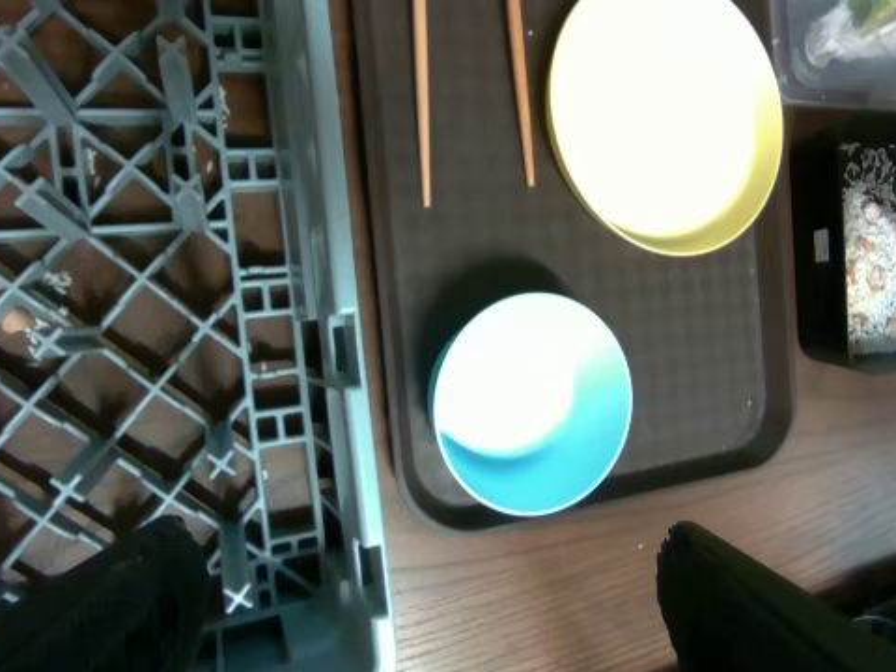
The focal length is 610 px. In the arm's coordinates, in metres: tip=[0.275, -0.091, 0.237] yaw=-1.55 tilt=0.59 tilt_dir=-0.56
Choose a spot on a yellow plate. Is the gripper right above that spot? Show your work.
Yellow plate: pixel (667, 124)
Going straight down, the gripper lands at: (271, 412)
Gap right in the image ≈ 0.255 m
Gap up in the image ≈ 0.187 m
Image right, in the arm's axes = (cos(yaw), sin(yaw)) = (cos(-1.55), sin(-1.55)) = (0.021, -1.000)
Image up, in the arm's axes = (-sin(yaw), cos(yaw)) = (1.000, 0.021)
Move = gap right × image right + gap up × image up = 0.255 × (0.021, -1.000) + 0.187 × (1.000, 0.021) = (0.192, -0.251) m
New position = tip + move = (0.275, -0.091) + (0.192, -0.251) = (0.467, -0.342) m
Distance to move = √(0.192² + (-0.251)²) = 0.316 m
Lined up (within 0.02 m)? 0.316 ≥ 0.02, so no
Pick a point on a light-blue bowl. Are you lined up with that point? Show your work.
Light-blue bowl: pixel (529, 394)
Going straight down, the gripper lands at: (271, 412)
Gap right in the image ≈ 0.153 m
Gap up in the image ≈ 0.007 m
Image right, in the arm's axes = (cos(yaw), sin(yaw)) = (cos(-1.55), sin(-1.55)) = (0.021, -1.000)
Image up, in the arm's axes = (-sin(yaw), cos(yaw)) = (1.000, 0.021)
Move = gap right × image right + gap up × image up = 0.153 × (0.021, -1.000) + 0.007 × (1.000, 0.021) = (0.010, -0.153) m
New position = tip + move = (0.275, -0.091) + (0.010, -0.153) = (0.285, -0.244) m
Distance to move = √(0.010² + (-0.153)²) = 0.153 m
Lined up (within 0.02 m)? 0.153 ≥ 0.02, so no
